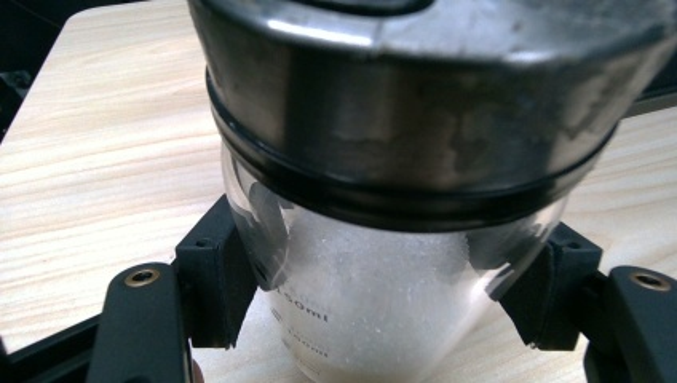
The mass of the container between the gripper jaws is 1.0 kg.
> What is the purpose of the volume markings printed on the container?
They are normally used to indicate the amount of liquid in the container.
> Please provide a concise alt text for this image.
A robotic gripper's black jaws are positioned around a transparent container on a light wood-grain surface.
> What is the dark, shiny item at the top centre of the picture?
A metallic lid
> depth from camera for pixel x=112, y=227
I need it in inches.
7.1 inches.
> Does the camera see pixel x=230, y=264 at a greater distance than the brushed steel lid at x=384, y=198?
Yes.
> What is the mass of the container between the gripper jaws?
The mass of the container is 1.0 kg.
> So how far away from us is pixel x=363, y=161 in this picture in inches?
1.7 inches.
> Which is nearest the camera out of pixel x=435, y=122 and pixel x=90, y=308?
Pixel x=435, y=122.
